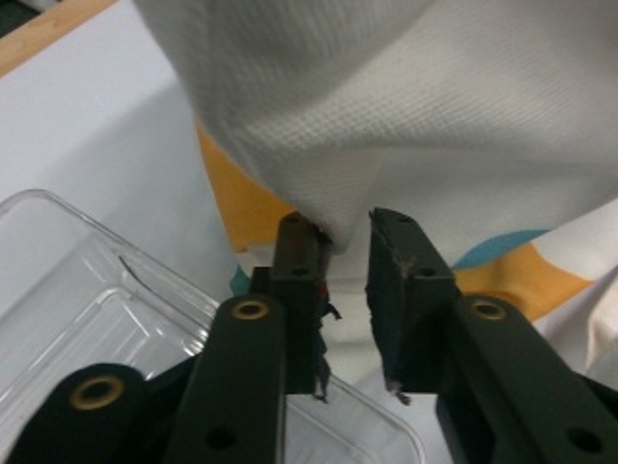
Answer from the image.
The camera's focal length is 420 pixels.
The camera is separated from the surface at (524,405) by 5 centimeters.
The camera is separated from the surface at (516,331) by 7 centimeters.
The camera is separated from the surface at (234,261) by 22 centimeters.
